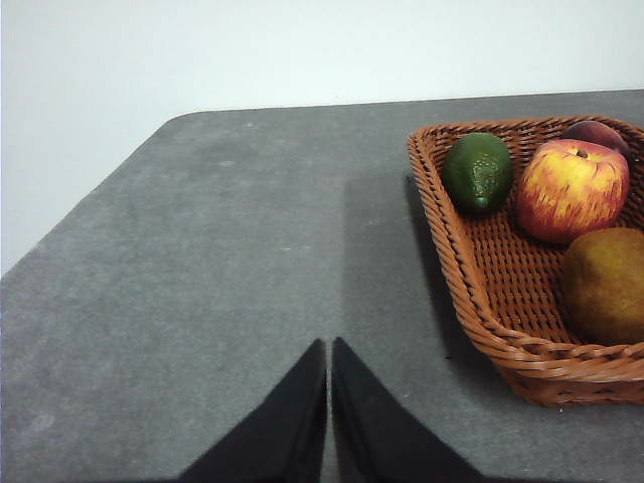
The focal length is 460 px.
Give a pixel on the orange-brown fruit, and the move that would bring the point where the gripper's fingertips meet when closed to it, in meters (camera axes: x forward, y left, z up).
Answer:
(603, 285), offset (0.118, -0.142, 0.007)

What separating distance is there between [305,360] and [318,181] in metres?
0.385

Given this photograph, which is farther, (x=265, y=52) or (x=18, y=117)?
(x=18, y=117)

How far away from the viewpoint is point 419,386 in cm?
25.3

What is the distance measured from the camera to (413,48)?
0.653 meters

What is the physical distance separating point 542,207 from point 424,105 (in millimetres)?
409

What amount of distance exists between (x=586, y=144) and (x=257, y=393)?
281mm

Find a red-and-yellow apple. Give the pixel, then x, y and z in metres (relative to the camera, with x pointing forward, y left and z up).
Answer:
(572, 189), at (0.301, -0.158, 0.034)

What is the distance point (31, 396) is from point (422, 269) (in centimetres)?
26.2

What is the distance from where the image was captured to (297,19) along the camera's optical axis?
2.088 ft

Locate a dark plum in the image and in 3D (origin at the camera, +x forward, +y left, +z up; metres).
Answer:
(597, 132), at (0.357, -0.208, 0.086)

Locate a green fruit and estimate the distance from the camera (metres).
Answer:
[477, 172], 0.354 metres

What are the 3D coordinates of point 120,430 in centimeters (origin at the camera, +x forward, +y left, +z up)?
(24.2, 11.0, -9.9)

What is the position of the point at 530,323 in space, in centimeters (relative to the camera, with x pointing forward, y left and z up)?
(27.6, -12.1, -4.9)

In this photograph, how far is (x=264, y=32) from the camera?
0.647 m

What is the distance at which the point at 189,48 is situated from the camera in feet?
2.173

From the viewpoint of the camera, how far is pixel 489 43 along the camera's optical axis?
0.647 metres

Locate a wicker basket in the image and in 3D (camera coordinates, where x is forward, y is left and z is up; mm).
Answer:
(473,273), at (238, -75, -16)

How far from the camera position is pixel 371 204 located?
1.421 ft

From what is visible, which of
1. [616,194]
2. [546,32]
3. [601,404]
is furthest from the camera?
[546,32]

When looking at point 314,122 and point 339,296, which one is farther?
point 314,122

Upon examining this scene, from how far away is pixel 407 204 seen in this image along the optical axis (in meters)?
0.429
